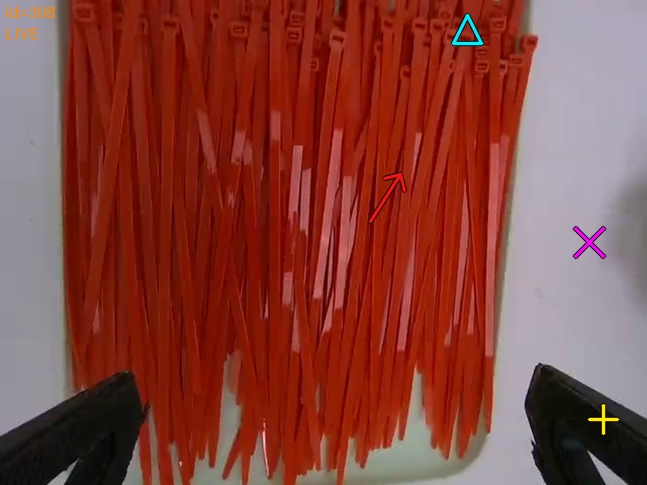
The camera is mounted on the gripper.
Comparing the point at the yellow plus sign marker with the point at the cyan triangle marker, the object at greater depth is the point at the cyan triangle marker.
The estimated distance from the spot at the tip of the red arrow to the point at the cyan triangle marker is 9.5 centimeters.
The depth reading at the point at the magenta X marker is 29.1 centimeters.
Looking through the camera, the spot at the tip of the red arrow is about 24.1 centimeters away.
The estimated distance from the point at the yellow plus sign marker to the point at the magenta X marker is 26.6 centimeters.
